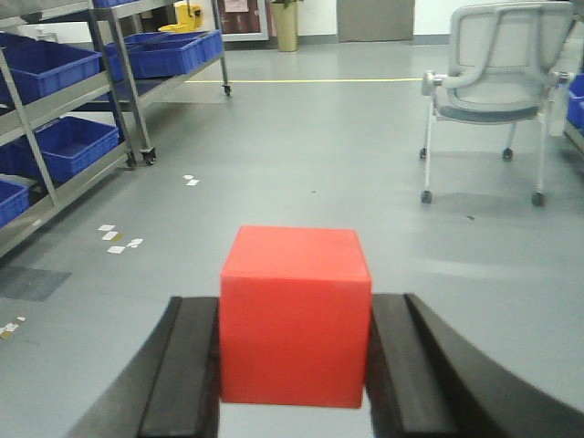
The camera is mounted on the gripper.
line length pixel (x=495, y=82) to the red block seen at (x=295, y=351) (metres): 1.96
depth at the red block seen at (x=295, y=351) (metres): 0.10
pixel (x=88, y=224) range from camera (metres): 2.13
